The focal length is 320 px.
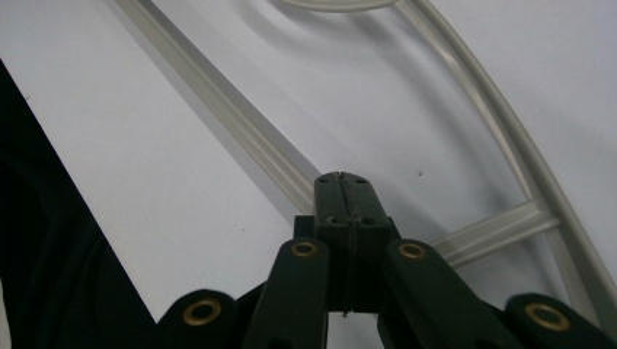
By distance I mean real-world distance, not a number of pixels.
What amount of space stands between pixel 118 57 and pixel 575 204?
23.2 centimetres

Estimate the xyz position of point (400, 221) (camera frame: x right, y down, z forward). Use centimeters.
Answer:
(3.7, 1.9, 12.5)

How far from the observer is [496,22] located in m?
0.144

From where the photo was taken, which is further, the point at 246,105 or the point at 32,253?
the point at 32,253

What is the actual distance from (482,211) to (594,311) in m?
0.042

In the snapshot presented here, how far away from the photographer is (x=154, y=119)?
0.165 metres

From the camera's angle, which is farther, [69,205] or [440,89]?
[69,205]

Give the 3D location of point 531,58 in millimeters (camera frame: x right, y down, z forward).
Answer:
(96, -50, 135)

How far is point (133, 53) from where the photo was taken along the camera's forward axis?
18.4cm

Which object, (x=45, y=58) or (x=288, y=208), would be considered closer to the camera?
(x=288, y=208)

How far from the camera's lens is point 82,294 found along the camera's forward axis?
8.62 inches

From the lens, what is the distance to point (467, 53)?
13.9 centimetres

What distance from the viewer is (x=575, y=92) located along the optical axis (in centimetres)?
12.7

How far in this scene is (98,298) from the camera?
8.50 inches

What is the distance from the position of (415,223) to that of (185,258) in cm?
9.8

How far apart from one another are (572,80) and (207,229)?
166 mm

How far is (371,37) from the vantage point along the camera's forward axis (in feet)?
0.508
